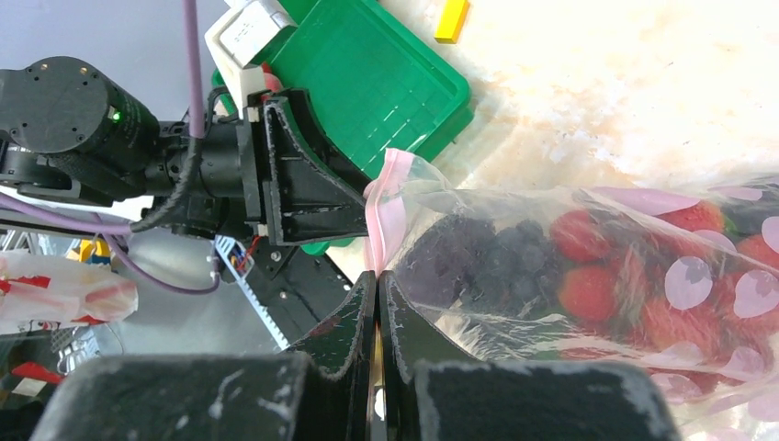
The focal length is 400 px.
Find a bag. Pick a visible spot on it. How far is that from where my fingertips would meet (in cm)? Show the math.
Where the fingertips would meet: at (379, 278), depth ≈ 14.9 cm
Bag: at (63, 293), depth ≈ 61.2 cm
Ahead = object depth - fingertip depth = 61.2 - 14.9 = 46.3 cm
Right of the fingertips ≈ -50.4 cm
Down from the fingertips ≈ 8.9 cm
Straight-line distance = √(ahead² + right² + down²) = √(46.3² + (-50.4)² + 8.9²) = 69.0 cm
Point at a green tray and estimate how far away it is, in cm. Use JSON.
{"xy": [390, 96], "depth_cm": 49.5}
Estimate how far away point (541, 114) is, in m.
0.394
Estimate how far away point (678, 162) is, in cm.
32.7
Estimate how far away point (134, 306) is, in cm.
71.0
